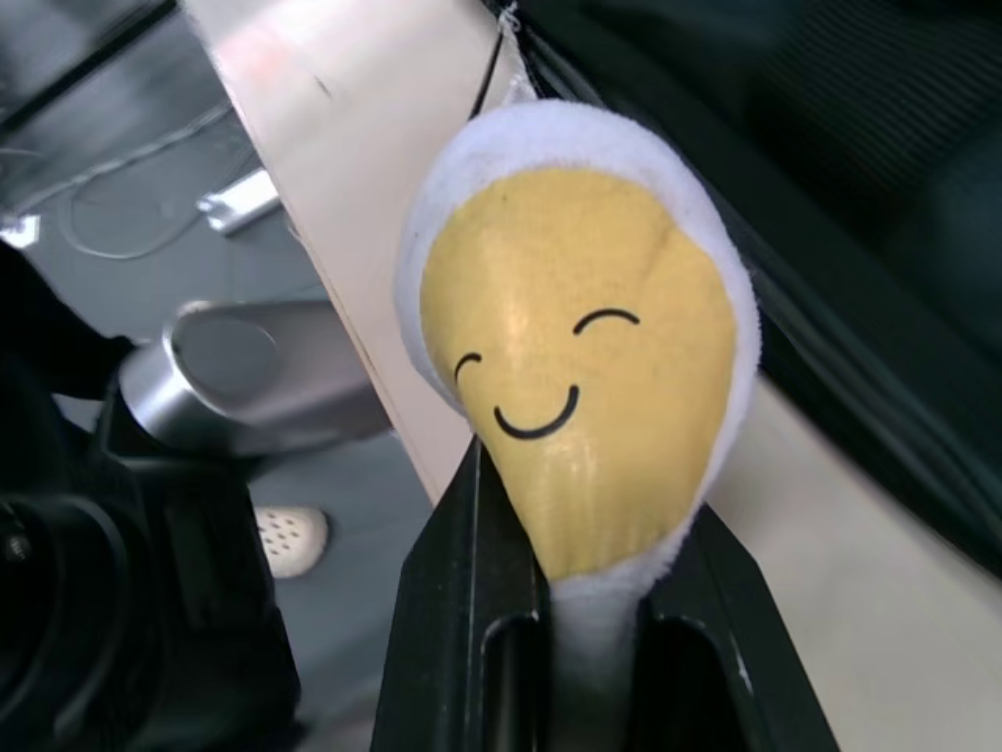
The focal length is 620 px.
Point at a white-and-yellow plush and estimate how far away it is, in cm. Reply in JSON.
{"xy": [575, 301], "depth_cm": 6.1}
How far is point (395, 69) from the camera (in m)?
0.228
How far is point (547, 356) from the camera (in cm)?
6.1
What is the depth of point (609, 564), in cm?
5.8
